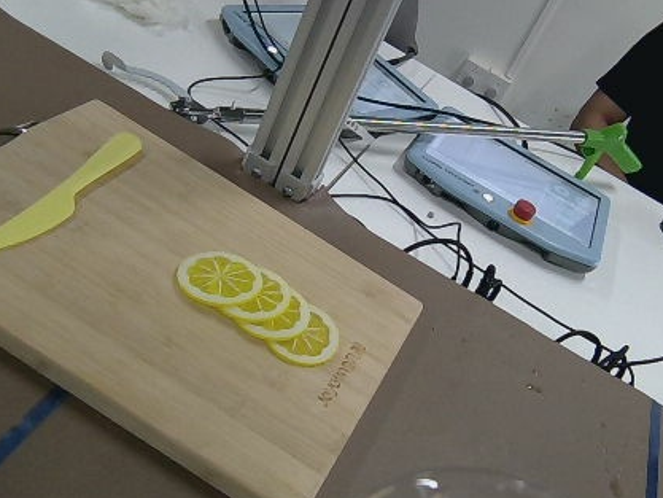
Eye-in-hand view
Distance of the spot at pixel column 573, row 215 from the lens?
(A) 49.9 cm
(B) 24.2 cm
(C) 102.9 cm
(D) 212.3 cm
(C) 102.9 cm
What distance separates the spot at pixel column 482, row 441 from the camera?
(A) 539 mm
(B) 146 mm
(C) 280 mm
(A) 539 mm
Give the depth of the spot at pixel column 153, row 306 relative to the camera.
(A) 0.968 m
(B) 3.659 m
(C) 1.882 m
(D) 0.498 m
(D) 0.498 m
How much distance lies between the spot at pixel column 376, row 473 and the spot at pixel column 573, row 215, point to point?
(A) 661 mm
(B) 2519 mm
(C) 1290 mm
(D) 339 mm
(A) 661 mm
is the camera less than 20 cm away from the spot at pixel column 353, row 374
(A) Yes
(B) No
(B) No
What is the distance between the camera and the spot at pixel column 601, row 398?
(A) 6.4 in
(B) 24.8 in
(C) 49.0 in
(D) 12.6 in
(B) 24.8 in
